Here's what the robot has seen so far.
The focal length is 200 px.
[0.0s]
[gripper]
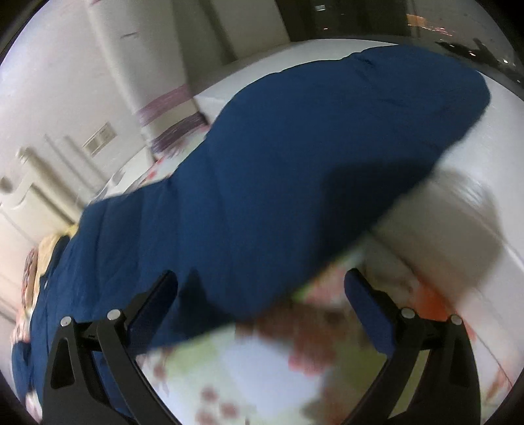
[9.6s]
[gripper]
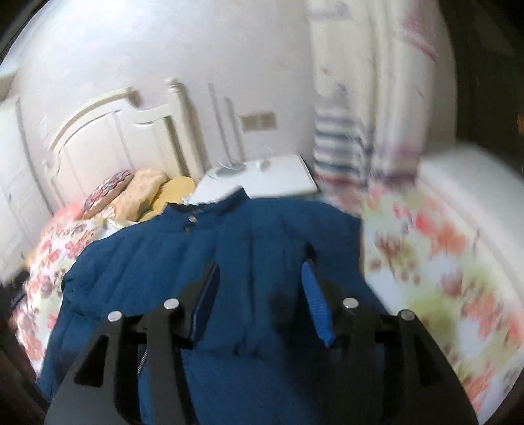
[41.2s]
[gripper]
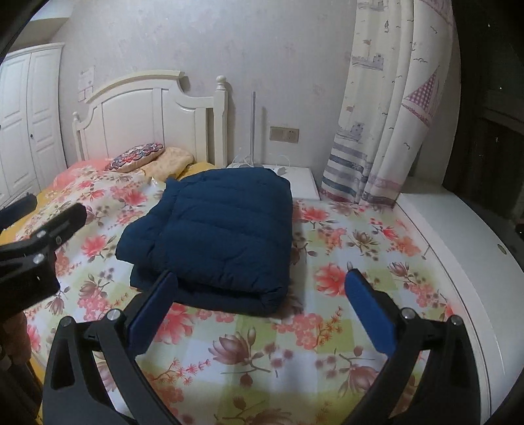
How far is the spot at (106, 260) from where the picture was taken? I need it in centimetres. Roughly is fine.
About 32 centimeters.

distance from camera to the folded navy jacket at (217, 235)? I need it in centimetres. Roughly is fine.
About 26 centimeters.

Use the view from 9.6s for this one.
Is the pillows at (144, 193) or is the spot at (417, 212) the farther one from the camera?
The pillows at (144, 193).

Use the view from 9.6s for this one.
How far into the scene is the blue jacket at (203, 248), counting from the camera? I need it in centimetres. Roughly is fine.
About 30 centimeters.

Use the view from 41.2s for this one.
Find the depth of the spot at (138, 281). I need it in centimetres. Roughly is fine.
About 27 centimeters.

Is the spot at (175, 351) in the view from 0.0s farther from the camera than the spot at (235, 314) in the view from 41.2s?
No.

